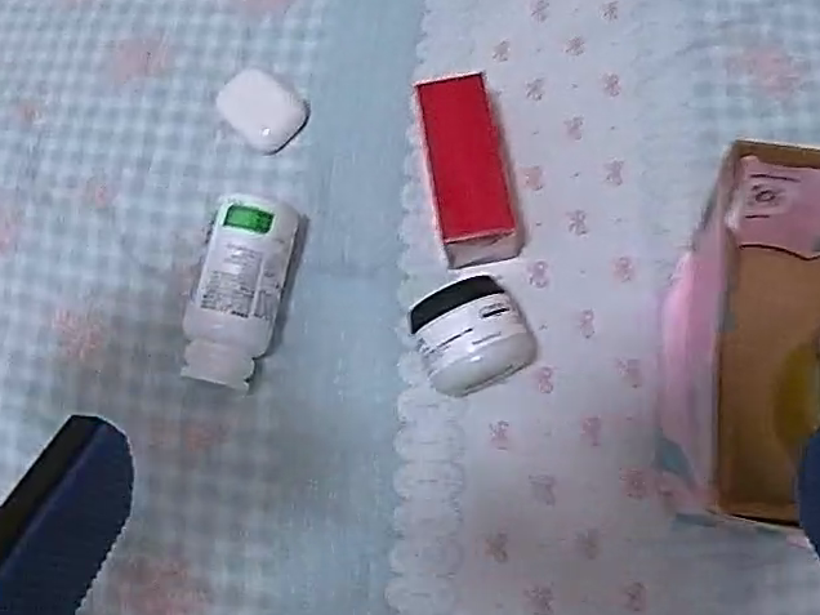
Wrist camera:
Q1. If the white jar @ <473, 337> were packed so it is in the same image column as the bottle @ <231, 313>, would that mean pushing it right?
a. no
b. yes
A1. a

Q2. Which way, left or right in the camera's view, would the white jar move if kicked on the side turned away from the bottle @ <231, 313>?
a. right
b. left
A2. b

